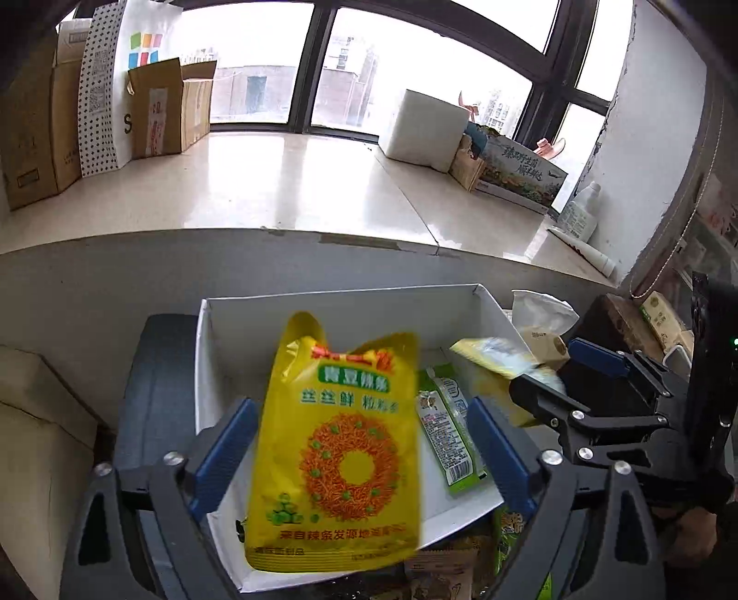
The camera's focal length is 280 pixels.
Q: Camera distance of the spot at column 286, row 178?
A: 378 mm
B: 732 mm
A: A
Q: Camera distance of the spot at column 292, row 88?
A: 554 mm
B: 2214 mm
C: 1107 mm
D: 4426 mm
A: A
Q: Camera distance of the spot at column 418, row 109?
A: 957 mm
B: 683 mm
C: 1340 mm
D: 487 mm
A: D
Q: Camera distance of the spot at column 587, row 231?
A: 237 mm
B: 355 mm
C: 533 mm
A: C
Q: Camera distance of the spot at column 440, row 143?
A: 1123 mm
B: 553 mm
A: B
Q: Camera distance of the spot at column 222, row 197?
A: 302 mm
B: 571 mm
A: A
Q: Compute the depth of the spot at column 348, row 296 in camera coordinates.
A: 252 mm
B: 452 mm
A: A
